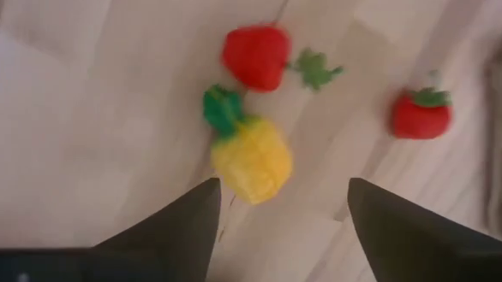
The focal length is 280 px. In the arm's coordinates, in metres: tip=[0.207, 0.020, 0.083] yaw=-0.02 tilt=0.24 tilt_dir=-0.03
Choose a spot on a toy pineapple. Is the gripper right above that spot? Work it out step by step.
Toy pineapple: pixel (250, 151)
Where the gripper would land: (254, 132)
Error right in the image ~ -0.004 m
Error up in the image ~ -0.010 m
Image right, in the arm's axes = (cos(yaw), sin(yaw)) = (cos(-0.02), sin(-0.02)) = (1.000, -0.020)
Image up, in the arm's axes = (-sin(yaw), cos(yaw)) = (0.020, 1.000)
Move = error right * image right + error up * image up = -0.004 * (1.000, -0.020) + (-0.010) * (0.020, 1.000) = (-0.004, -0.010) m
Goal = tip + move = (0.207, 0.020) + (-0.004, -0.010) = (0.203, 0.010) m
Distance to move = sqrt((-0.004)**2 + (-0.010)**2) = 0.011 m
Lined up (within 0.02 m)? 0.011 < 0.02, so yes
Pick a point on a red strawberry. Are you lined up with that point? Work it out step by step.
Red strawberry: pixel (258, 44)
Where the gripper would land: (254, 132)
Error right in the image ~ 0.004 m
Error up in the image ~ 0.050 m
Image right, in the arm's axes = (cos(yaw), sin(yaw)) = (cos(-0.02), sin(-0.02)) = (1.000, -0.020)
Image up, in the arm's axes = (-sin(yaw), cos(yaw)) = (0.020, 1.000)
Move = error right * image right + error up * image up = 0.004 * (1.000, -0.020) + 0.050 * (0.020, 1.000) = (0.005, 0.050) m
Goal = tip + move = (0.207, 0.020) + (0.005, 0.050) = (0.212, 0.070) m
Distance to move = sqrt(0.005**2 + 0.050**2) = 0.050 m
Lined up (within 0.02 m)? 0.050 >= 0.02, so no
